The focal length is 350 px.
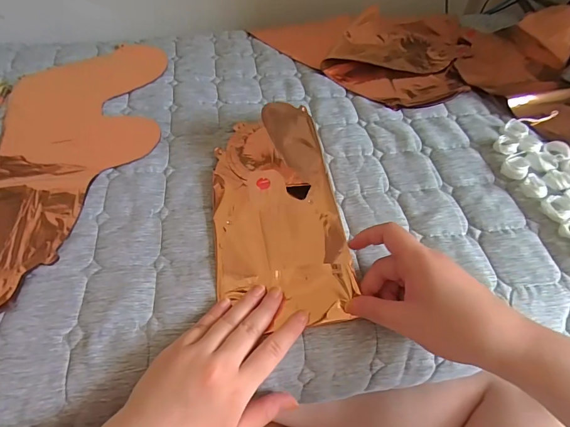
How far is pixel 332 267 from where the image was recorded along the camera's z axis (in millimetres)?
332

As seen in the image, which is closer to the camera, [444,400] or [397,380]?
[397,380]

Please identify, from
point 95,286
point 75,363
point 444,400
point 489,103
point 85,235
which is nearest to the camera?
point 75,363

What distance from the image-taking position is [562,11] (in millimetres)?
574

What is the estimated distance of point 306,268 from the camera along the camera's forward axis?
0.338 m

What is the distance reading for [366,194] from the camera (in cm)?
40.8

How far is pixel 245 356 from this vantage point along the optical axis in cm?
28.4

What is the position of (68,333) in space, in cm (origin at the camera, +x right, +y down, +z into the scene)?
(-19.0, 10.5, 31.0)

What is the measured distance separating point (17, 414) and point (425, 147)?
494mm

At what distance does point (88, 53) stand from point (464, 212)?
2.086ft

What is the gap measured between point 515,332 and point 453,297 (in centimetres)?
4.1

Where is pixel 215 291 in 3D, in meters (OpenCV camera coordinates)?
(-0.066, 0.074, 0.334)

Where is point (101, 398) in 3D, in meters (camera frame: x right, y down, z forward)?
(-0.150, 0.151, 0.288)

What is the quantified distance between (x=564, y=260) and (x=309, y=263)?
0.253m

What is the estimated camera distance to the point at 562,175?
0.410 m

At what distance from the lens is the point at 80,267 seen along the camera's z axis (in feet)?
1.145

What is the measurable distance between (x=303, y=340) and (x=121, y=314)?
6.45 inches

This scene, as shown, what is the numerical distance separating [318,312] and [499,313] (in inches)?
5.66

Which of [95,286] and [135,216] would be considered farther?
[135,216]

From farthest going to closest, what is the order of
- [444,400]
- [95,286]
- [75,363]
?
[444,400], [95,286], [75,363]

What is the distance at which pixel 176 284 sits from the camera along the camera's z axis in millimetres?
337

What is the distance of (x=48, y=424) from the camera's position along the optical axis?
0.284 m

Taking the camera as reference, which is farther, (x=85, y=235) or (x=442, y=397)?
(x=442, y=397)
